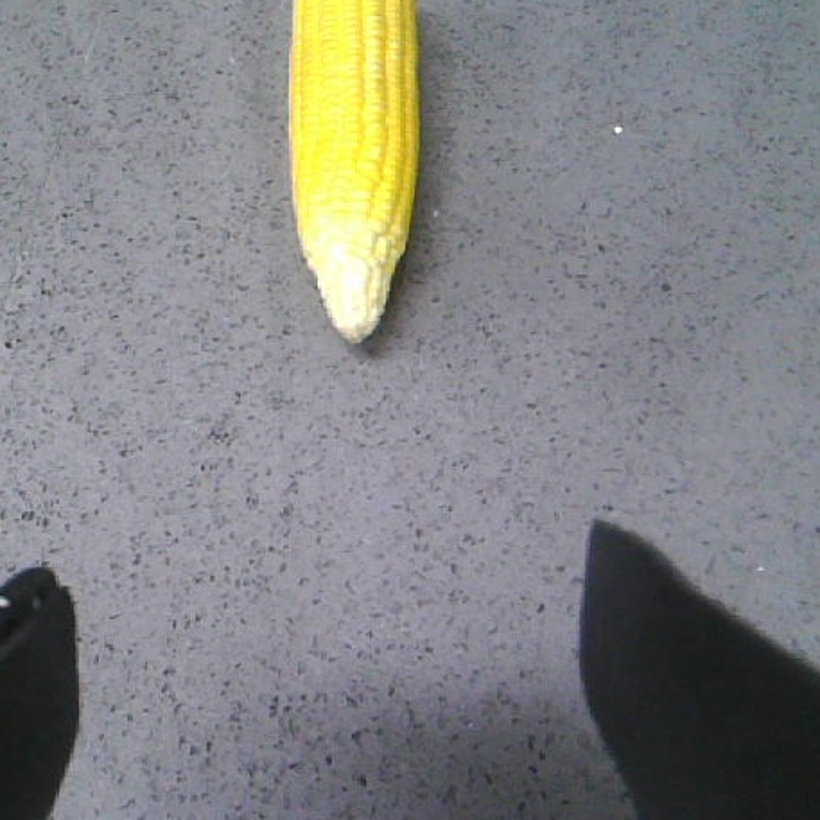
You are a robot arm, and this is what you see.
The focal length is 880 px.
Q1. Given the gripper's current pointing direction, how far ahead of the fingertips is the corn seen at 356,18?
A1. 25.7 centimetres forward.

Q2. For the corn seen at 356,18, give the up-or-down offset from the gripper's boresight in the wrist image.
A2. A correction of 8.2 centimetres up.

Q3. L/R offset to the corn seen at 356,18 from the tips?
A3. Looks like 0.9 centimetres right.

